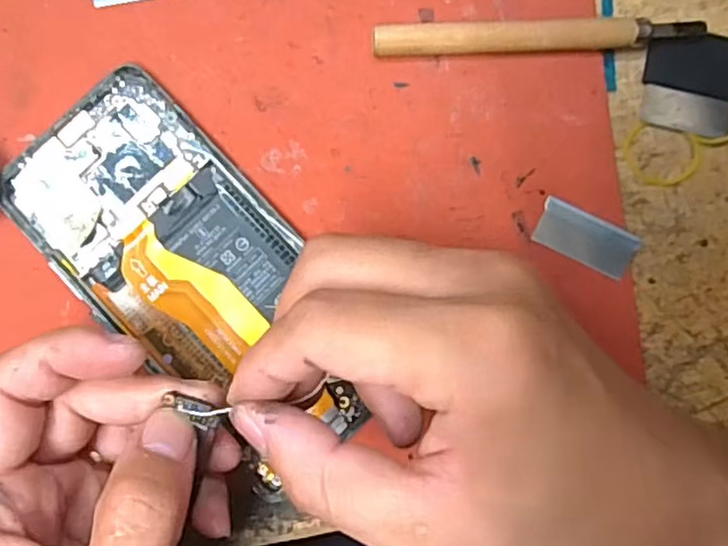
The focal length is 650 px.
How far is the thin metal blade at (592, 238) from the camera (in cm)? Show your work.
Opposite edges: (540, 216), (633, 262)
True size ≈ 4.0 cm
Size in the image = √((633 - 540)² + (262 - 216)²) = 104 px
Depth = focal length × true size / size in the image = 650 × 4.0 / 104 = 25.0 cm
